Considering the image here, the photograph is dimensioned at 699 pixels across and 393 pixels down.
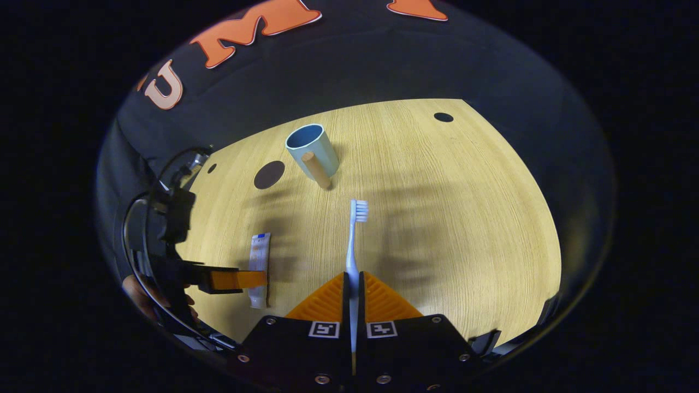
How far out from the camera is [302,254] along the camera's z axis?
0.268 metres

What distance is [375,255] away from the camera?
0.788ft

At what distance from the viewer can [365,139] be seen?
0.382 meters

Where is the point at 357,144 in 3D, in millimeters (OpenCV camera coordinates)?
(16, -145, 377)

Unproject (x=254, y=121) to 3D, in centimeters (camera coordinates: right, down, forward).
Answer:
(-34.7, -32.8, 50.6)

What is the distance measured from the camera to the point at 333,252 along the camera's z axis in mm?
258

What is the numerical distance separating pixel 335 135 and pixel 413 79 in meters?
0.304

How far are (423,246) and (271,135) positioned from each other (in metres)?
0.574

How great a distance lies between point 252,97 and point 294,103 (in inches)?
5.83

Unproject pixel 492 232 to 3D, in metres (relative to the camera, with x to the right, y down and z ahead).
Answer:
(0.222, 0.054, 0.205)

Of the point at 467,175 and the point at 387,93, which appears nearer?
the point at 467,175

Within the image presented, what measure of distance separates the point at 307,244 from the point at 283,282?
86 millimetres

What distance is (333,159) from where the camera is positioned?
0.324 metres

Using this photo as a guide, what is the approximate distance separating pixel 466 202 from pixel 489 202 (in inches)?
1.84

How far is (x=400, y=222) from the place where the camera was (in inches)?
10.11

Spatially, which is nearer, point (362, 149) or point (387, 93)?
point (362, 149)

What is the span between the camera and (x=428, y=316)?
0.066m

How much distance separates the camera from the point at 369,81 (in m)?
0.382

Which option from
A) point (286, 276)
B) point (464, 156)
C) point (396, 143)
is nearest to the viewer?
point (286, 276)

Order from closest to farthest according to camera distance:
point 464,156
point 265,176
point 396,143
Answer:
1. point 464,156
2. point 396,143
3. point 265,176

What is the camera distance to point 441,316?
0.063 metres

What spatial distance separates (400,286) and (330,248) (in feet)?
0.408

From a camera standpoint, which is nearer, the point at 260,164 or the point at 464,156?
the point at 464,156
